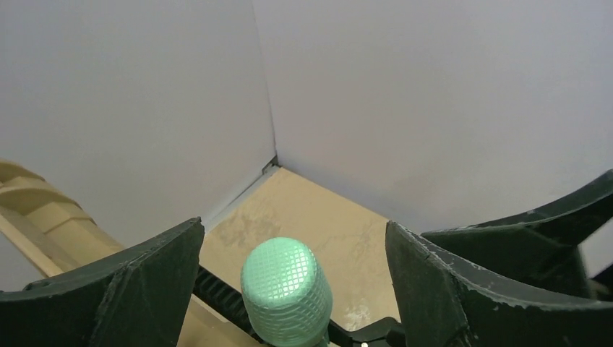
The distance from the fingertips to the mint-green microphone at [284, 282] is 1 in.
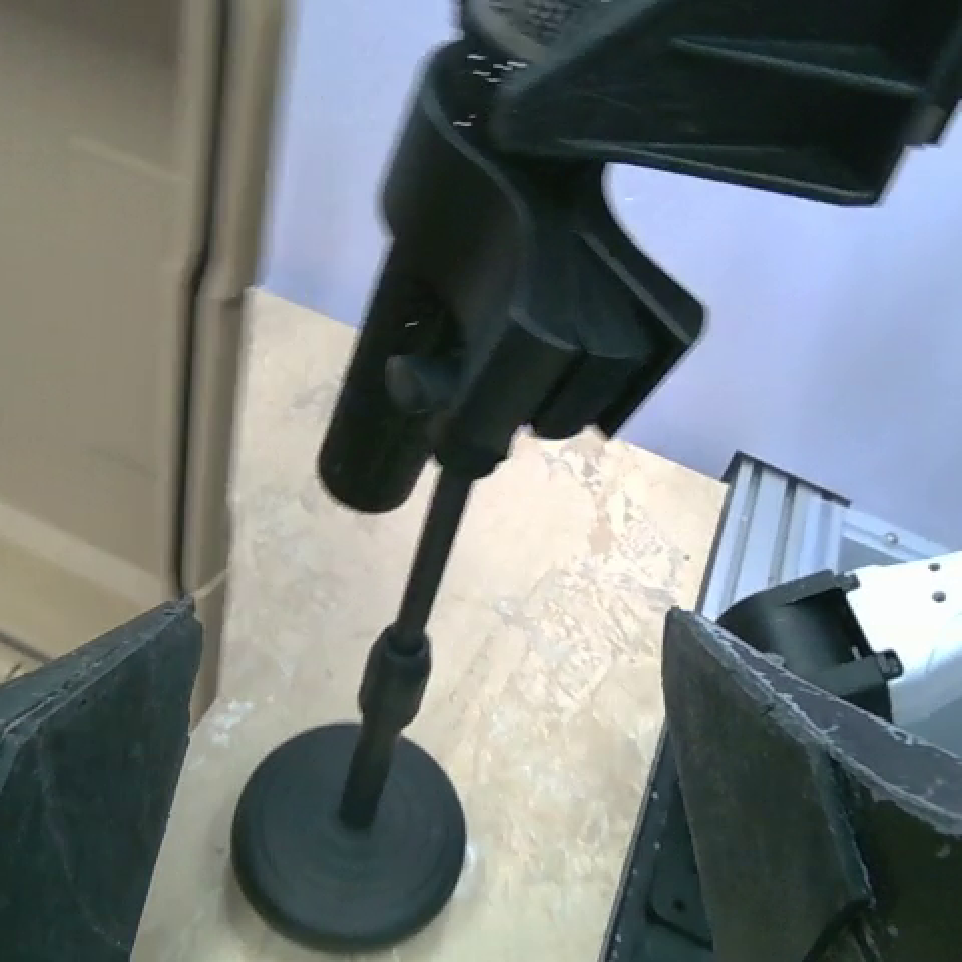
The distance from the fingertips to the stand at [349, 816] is 11 in.
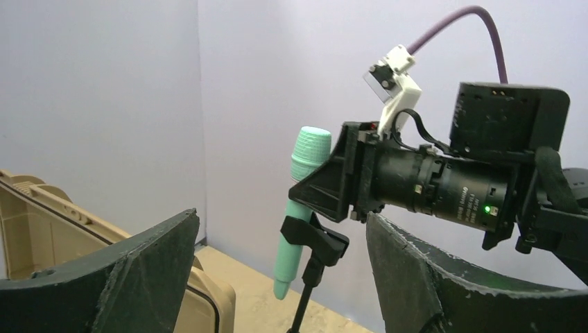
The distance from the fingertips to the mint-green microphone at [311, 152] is 8 in.
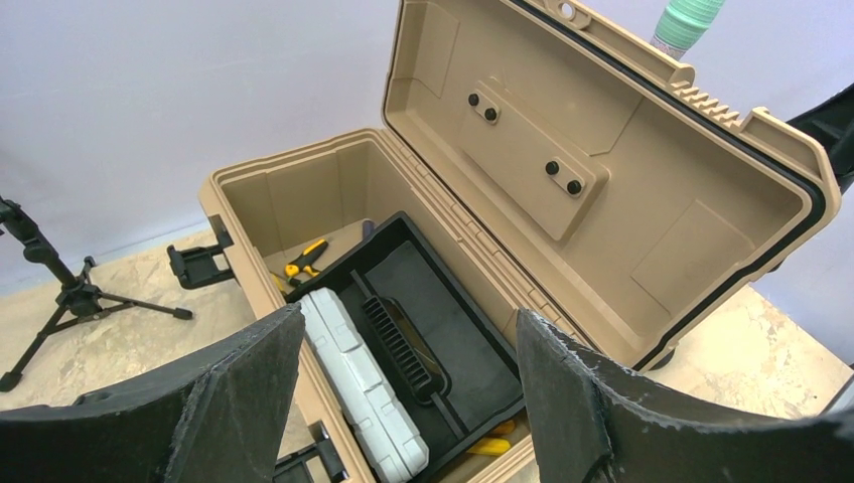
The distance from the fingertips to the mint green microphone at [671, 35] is 17 in.
